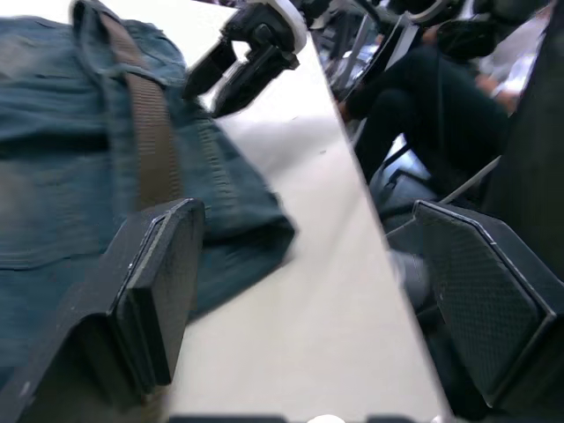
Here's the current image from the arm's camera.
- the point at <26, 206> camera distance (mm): 240
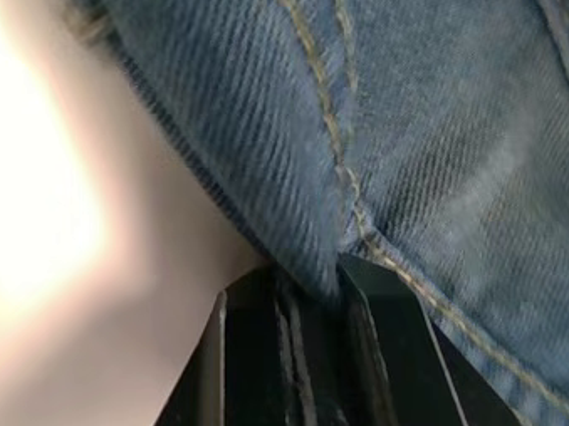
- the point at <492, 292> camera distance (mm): 108
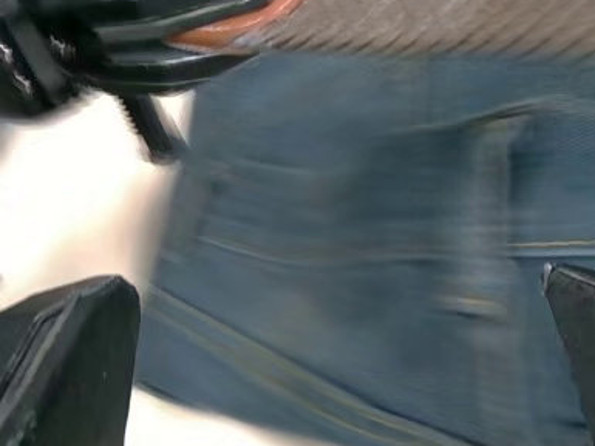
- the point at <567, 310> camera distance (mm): 95
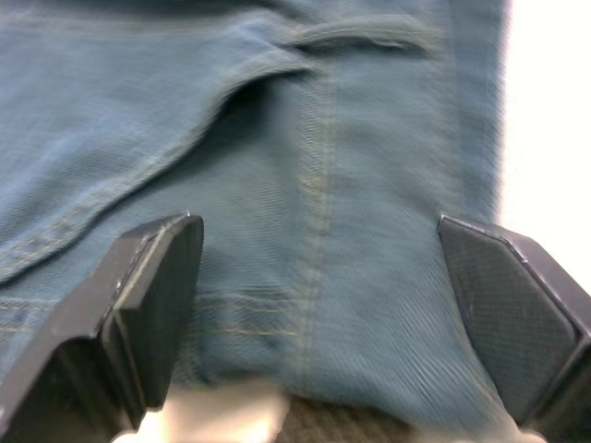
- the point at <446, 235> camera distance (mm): 91
